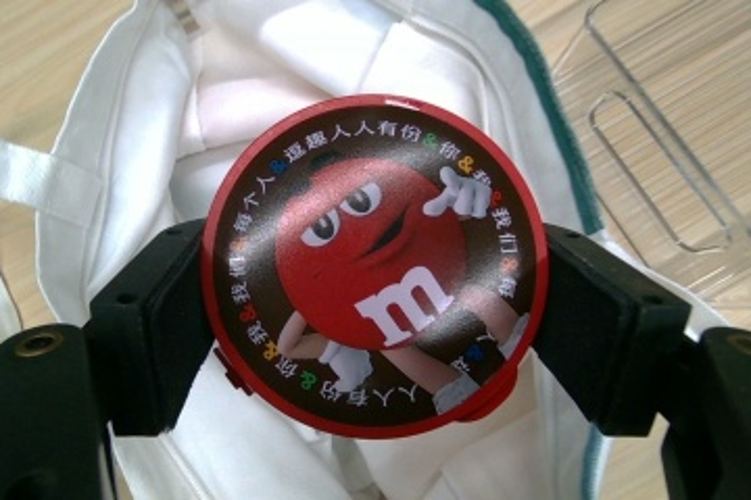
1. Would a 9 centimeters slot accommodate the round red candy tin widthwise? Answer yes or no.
yes
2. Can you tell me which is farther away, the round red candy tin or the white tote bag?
the white tote bag
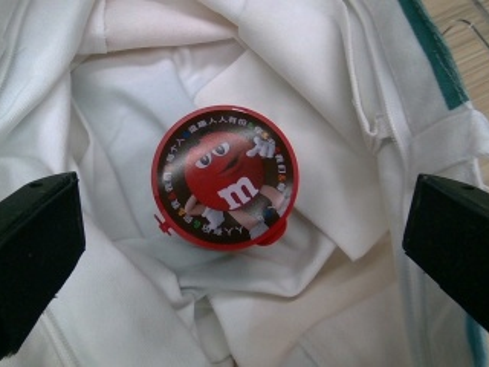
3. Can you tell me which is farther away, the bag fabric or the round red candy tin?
the bag fabric
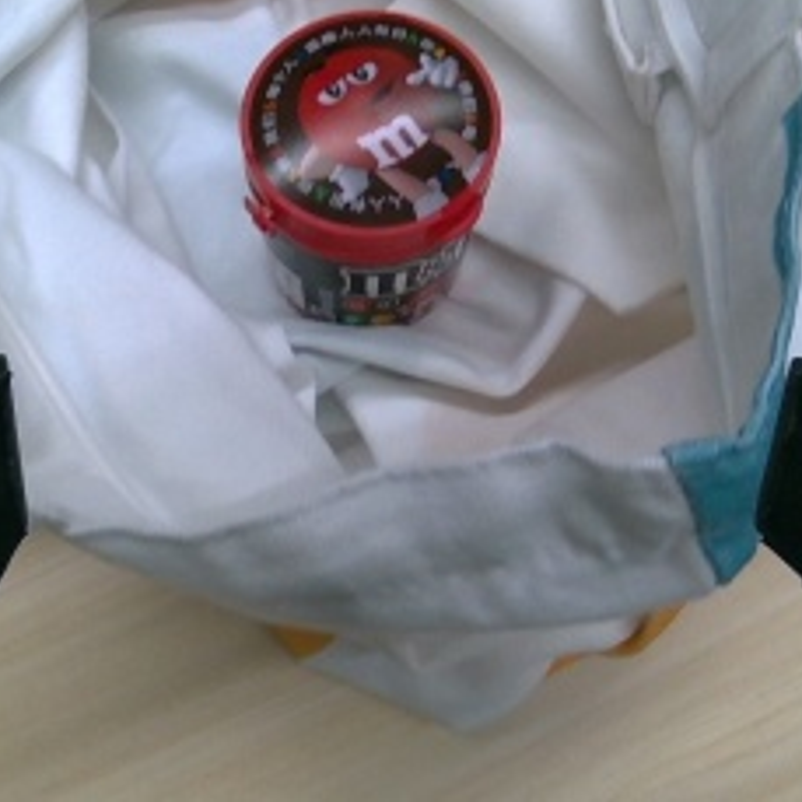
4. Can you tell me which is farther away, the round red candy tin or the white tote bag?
the round red candy tin
